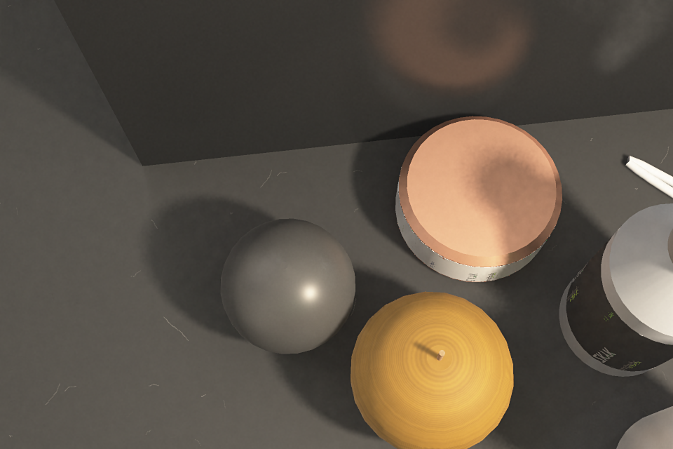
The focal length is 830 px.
Prompt: In this image, is the can @ (477, 198) over 40 inches away from the camera? Return a boolean.
Response: false

Prompt: In this image, is the ball @ (287, 286) over 20 inches away from the camera? Return a boolean.
Response: false

Prompt: In this image, is the spot at pixel (359, 100) over 7 inches away from the camera? Return a boolean.
Response: true

Prompt: In this image, is the spot at pixel (242, 286) over 21 inches away from the camera? Return a boolean.
Response: false

Prompt: In this image, is the spot at pixel (599, 70) over 7.3 inches away from the camera? Return a boolean.
Response: true

